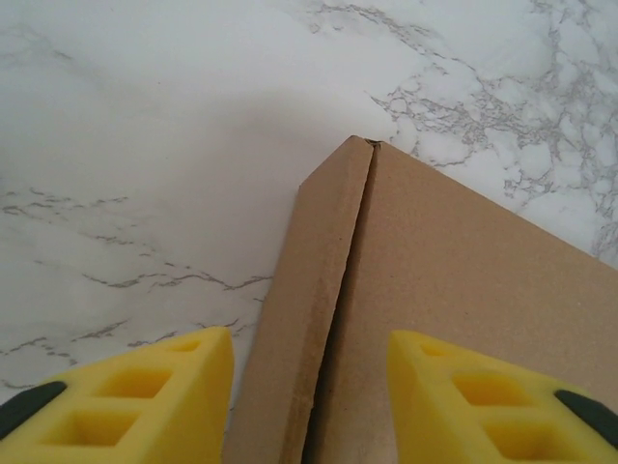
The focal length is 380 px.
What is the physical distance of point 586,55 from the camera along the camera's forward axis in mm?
321

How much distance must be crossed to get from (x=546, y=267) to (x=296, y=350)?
4.55 inches

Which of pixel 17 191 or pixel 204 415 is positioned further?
pixel 17 191

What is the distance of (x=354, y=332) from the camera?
0.358 feet

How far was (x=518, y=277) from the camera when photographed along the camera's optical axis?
0.147m

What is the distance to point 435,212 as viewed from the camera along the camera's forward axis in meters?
0.133

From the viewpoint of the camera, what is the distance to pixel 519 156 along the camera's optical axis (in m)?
0.247

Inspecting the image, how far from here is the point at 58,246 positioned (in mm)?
125

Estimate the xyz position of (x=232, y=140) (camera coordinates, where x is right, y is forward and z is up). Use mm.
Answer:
(-32, 161, 38)

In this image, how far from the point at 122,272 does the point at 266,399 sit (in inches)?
2.61

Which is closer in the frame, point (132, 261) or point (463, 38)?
point (132, 261)

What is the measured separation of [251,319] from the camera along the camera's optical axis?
0.483 ft

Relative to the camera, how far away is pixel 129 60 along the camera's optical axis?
0.150 m

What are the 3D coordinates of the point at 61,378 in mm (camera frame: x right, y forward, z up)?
(-44, 66, -26)

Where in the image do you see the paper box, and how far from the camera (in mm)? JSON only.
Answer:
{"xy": [453, 271], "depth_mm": 132}

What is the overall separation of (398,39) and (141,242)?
18.4 centimetres

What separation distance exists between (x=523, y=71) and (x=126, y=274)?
0.962 feet

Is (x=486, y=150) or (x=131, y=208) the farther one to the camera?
(x=486, y=150)
